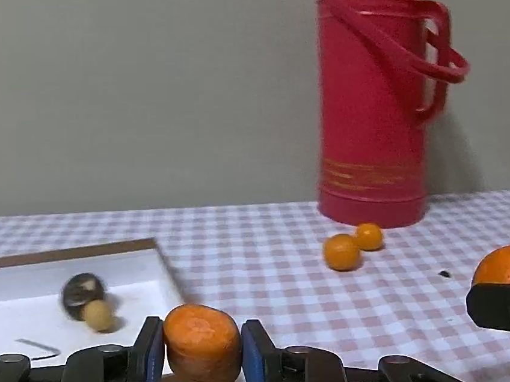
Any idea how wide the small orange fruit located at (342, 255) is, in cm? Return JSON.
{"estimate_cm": 3.6}

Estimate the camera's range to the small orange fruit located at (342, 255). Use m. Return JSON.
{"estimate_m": 0.427}

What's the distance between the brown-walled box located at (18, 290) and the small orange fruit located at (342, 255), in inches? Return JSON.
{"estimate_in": 12.5}

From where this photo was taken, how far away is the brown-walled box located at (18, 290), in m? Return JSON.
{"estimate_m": 0.402}

